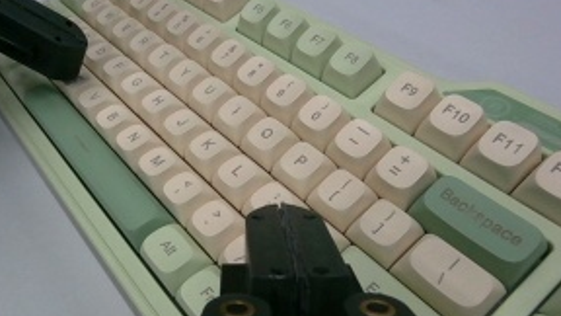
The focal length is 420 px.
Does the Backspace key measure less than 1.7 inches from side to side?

yes

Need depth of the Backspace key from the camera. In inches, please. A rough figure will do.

5 inches

